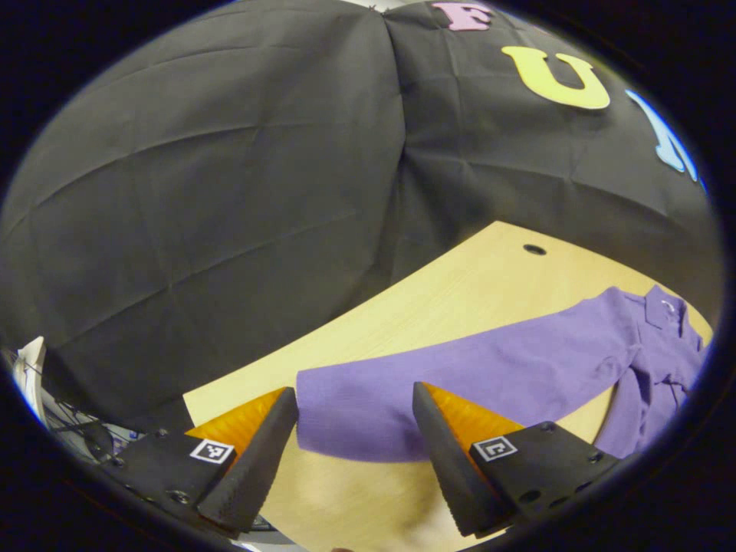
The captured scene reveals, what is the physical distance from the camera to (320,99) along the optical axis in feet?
2.112

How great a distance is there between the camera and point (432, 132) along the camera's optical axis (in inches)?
33.67

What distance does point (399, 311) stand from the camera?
28.8 centimetres

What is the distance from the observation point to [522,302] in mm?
268

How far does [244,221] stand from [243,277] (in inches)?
7.96

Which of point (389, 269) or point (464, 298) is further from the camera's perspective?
point (389, 269)

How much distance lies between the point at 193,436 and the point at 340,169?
915 mm

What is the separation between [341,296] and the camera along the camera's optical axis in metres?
1.010

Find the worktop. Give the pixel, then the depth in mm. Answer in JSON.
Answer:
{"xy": [448, 299], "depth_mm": 297}

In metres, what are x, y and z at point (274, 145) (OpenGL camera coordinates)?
(-0.282, 0.464, -0.620)

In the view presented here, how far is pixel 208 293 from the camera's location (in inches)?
24.93

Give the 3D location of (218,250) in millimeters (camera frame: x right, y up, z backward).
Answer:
(-435, 88, -620)

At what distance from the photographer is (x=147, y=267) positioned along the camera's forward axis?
0.476 metres

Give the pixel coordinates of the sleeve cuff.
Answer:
(325, 418)

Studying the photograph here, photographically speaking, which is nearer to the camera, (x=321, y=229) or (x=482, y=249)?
(x=482, y=249)

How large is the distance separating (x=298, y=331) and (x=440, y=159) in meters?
0.996

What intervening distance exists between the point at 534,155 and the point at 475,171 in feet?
0.873

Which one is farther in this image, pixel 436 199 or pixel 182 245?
pixel 436 199

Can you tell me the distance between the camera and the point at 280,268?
0.782 m
